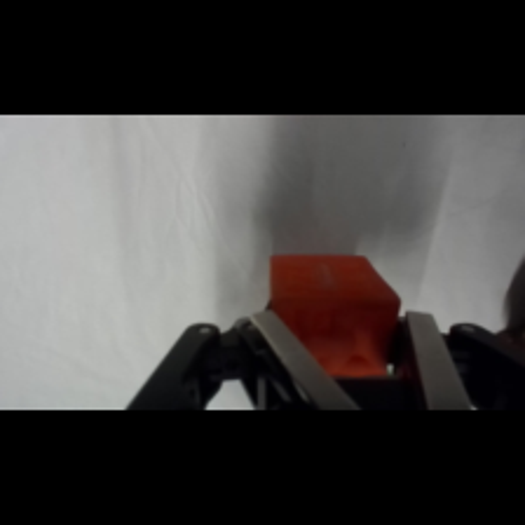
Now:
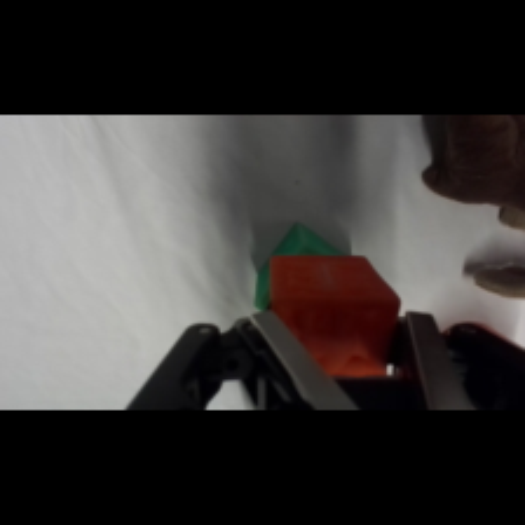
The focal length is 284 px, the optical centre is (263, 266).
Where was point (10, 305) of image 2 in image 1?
[68, 347]
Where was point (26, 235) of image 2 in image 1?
[107, 293]
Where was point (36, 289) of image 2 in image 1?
[98, 339]
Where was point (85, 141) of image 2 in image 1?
[191, 233]
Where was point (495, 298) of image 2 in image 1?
out of view
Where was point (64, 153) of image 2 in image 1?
[168, 237]
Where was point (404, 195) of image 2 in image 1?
hidden
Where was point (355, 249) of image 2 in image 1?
hidden
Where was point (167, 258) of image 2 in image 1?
hidden
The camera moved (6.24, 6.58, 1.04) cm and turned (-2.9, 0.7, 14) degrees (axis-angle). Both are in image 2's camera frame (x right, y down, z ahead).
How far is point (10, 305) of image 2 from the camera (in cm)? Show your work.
Match in image 1: (68, 347)
Lens distortion: small
With the camera's turn undone = (68, 347) rotated by (2.9, -0.7, -14) degrees = (90, 377)
Disparity in x = 90 − 10 = 80 px
Pixels from centre = 90 − 263 = -173 px
Depth = (focal length × move right − pixels from centre × move ahead) / disparity = (284 × 6.24 − (-173) × 1.04) / 80 = (1772.16 − (-179.92)) / 80 = 1952.08 / 80 = 24.4 cm
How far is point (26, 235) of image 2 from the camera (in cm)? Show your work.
Match in image 1: (107, 293)
Lens distortion: small
With the camera's turn undone = (107, 293) rotated by (2.9, -0.7, -14) degrees = (113, 316)
Disparity in x = 113 − 26 = 87 px
Pixels from centre = 113 − 263 = -150 px
Depth = (focal length × move right − pixels from centre × move ahead) / disparity = (284 × 6.24 − (-150) × 1.04) / 87 = (1772.16 − (-156)) / 87 = 1928.16 / 87 = 22.2 cm
